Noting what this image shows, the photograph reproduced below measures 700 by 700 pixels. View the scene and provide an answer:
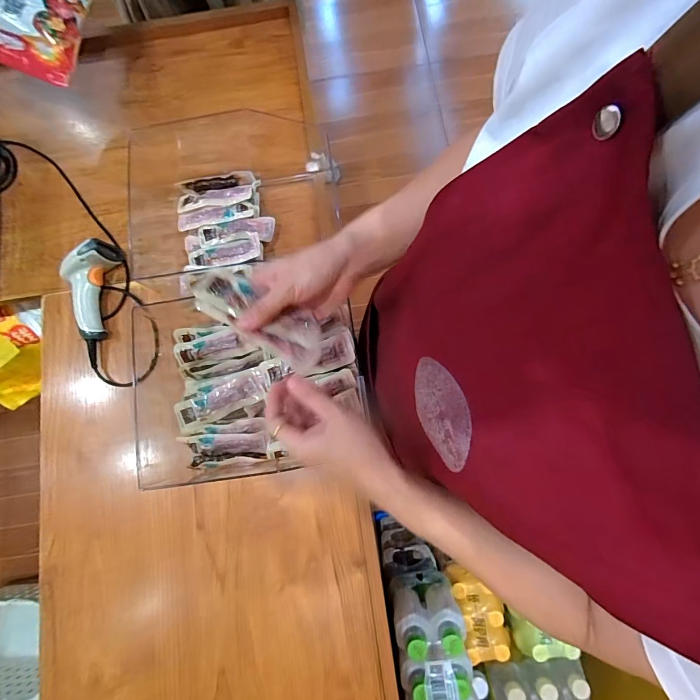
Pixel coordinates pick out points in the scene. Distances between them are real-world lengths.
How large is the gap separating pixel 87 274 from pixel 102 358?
5.19 inches

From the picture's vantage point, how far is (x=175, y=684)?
1.659 feet

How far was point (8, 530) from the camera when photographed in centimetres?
124.6

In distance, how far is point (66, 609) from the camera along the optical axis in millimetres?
526

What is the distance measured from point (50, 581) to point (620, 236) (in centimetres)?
76.6

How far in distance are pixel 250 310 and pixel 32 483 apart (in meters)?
1.495

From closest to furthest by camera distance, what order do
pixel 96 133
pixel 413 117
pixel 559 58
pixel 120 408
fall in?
pixel 559 58 → pixel 120 408 → pixel 96 133 → pixel 413 117

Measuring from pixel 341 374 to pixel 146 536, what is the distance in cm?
38.3

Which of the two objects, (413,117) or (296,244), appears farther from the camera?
(413,117)

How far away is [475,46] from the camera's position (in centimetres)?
160.1

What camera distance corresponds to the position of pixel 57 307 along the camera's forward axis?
61.3cm

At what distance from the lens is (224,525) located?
54.3 centimetres

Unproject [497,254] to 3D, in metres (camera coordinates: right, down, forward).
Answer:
(0.077, -0.050, 0.194)

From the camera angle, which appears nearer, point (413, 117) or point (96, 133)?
point (96, 133)

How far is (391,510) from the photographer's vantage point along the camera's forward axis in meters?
0.293

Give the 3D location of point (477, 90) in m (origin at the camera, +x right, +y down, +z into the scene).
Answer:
(0.528, -1.076, 1.535)

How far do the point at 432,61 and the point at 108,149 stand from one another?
1.489 m

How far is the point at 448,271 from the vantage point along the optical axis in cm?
22.3

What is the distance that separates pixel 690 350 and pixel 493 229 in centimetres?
10.1

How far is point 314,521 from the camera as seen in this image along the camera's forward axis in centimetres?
53.8

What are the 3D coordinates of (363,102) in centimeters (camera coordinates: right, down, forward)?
(5.3, -99.0, 148.4)

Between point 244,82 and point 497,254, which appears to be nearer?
point 497,254

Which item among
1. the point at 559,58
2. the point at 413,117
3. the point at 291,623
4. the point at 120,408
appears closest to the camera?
the point at 559,58
